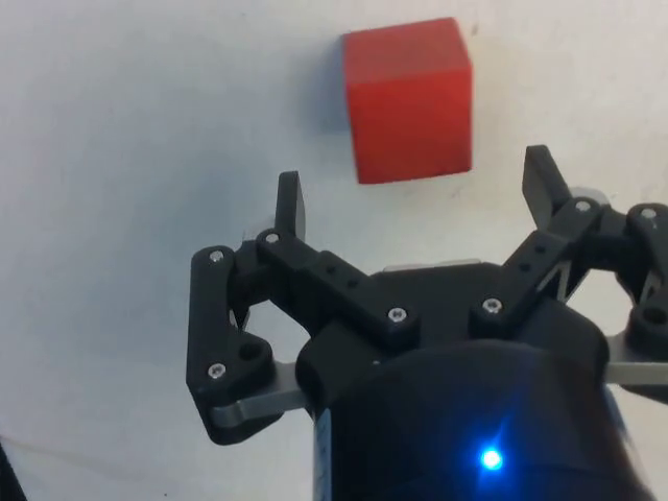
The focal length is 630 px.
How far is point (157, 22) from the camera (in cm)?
28.3
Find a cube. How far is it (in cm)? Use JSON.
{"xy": [409, 72], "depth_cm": 24.6}
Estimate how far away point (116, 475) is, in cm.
53.9
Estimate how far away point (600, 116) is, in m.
0.312
